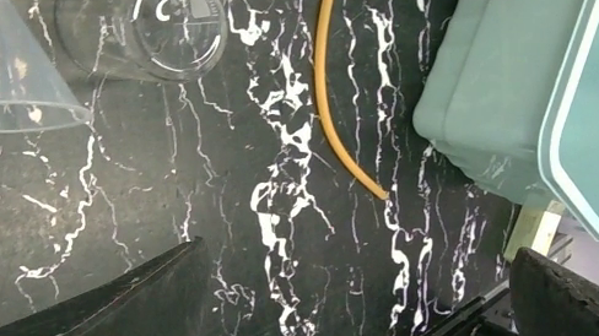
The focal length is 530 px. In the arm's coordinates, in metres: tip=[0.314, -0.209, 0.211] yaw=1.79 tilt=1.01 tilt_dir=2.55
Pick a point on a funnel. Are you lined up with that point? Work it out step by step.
Funnel: pixel (3, 93)
Where the gripper would land if lowered vertically: (76, 157)
Error right in the picture: about -0.036 m
Error up in the picture: about 0.037 m
Picture right, in the arm's axes = (cos(yaw), sin(yaw)) = (cos(1.79), sin(1.79)) = (-0.217, 0.976)
Picture up, in the arm's axes = (-sin(yaw), cos(yaw)) = (-0.976, -0.217)
Move = error right * picture right + error up * picture up = -0.036 * (-0.217, 0.976) + 0.037 * (-0.976, -0.217) = (-0.028, -0.043) m
New position = tip + move = (0.314, -0.209) + (-0.028, -0.043) = (0.286, -0.252) m
Length of the move = sqrt((-0.028)^2 + (-0.043)^2) = 0.051 m
Lined up (within 0.02 m)? 0.051 >= 0.02, so no
